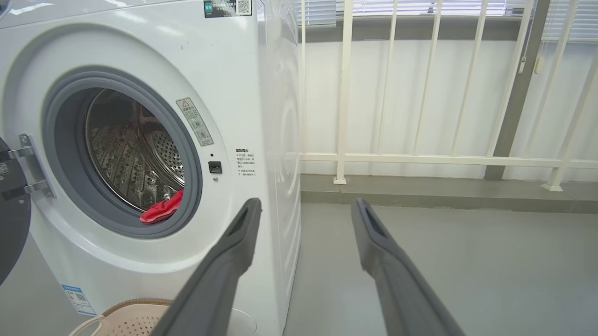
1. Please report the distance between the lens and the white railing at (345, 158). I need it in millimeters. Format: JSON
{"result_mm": 1168}
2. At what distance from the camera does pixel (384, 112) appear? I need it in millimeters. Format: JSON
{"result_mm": 1109}
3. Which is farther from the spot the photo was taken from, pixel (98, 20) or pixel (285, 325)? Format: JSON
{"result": "pixel (285, 325)"}
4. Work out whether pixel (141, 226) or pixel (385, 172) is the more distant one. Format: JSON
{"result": "pixel (385, 172)"}
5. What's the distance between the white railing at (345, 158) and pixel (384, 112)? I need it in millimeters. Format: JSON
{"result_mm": 288}
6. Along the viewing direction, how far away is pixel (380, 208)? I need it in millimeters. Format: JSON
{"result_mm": 1107}
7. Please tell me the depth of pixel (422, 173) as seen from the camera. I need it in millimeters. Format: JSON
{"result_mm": 1266}
